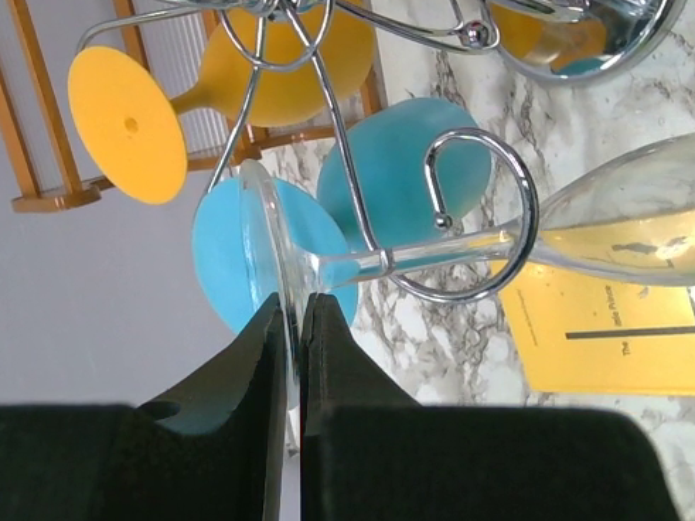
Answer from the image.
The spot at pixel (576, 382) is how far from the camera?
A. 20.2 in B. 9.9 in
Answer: A. 20.2 in
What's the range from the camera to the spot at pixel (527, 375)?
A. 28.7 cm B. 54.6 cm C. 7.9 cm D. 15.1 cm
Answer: B. 54.6 cm
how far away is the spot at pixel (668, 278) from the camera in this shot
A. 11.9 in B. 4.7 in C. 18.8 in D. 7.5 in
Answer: D. 7.5 in
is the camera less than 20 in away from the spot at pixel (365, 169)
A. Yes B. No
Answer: A. Yes
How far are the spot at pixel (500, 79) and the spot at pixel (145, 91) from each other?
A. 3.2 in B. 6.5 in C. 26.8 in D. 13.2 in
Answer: D. 13.2 in
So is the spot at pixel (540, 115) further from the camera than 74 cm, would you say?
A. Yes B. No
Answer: B. No
